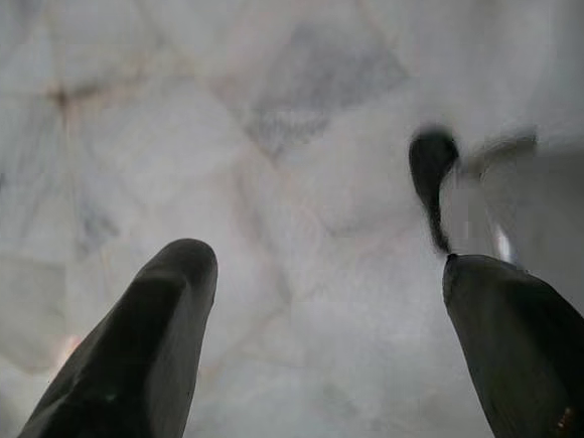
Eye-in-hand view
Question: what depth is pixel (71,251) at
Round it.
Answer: Pixel (71,251) sits about 31 inches away.

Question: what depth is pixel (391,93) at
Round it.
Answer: Pixel (391,93) sits about 24 inches away.

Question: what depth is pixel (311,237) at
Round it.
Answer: Pixel (311,237) sits about 26 inches away.

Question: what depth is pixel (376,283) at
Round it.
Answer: Pixel (376,283) sits about 26 inches away.

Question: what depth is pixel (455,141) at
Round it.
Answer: Pixel (455,141) sits about 23 inches away.

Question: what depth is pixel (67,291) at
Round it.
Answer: Pixel (67,291) sits about 32 inches away.

